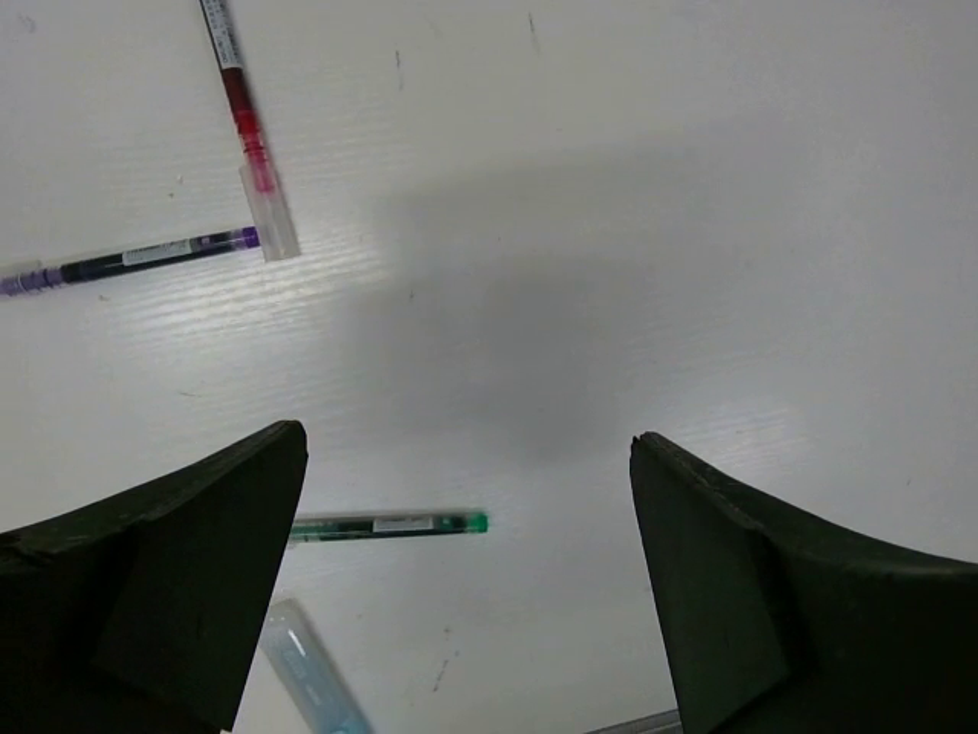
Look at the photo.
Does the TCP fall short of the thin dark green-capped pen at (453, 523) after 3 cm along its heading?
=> Yes.
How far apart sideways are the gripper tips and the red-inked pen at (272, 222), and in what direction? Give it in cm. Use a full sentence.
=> To line the gripper up with the red-inked pen at (272, 222), it needs to move 9.4 cm left.
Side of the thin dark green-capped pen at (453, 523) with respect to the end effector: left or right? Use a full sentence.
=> Aligning the TCP with the thin dark green-capped pen at (453, 523) requires a shift to the left.
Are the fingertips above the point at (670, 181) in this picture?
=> No.
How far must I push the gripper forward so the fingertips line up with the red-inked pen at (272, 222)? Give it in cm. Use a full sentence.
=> Ignoring sideways offset, the red-inked pen at (272, 222) is ahead of the fingertips along the tool axis by 14.4 cm.
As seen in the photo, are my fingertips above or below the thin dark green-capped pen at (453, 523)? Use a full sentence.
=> The fingertips appear above the thin dark green-capped pen at (453, 523) in the photo.
